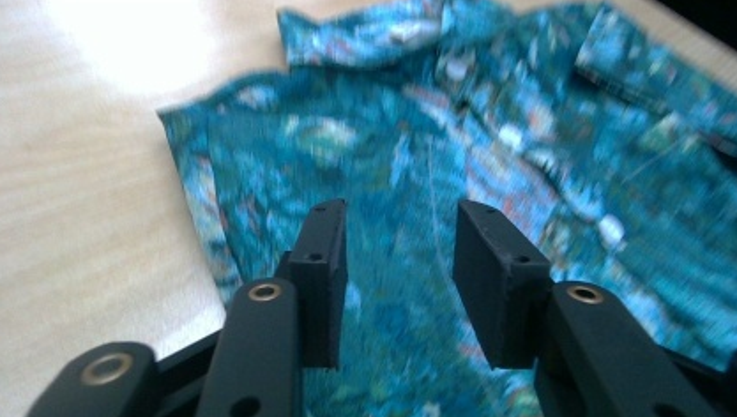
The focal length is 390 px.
Query: How far does the spot at 481,106 lie from the point of view of this shot, in centimeters?
Result: 22.3
Query: How much more distant from the viewpoint is the spot at 690,248 than the spot at 76,253, in centimeters?
Result: 5.5
Query: For this image, determine the depth of the spot at 243,71. (in centimeters)
Result: 21.0
Query: Estimate depth: the spot at 113,267. (in centimeters)
Result: 14.3
Query: What's the as-the-crow-flies distance from the spot at 651,32 to the spot at 481,106, in centimeters?
Result: 23.1
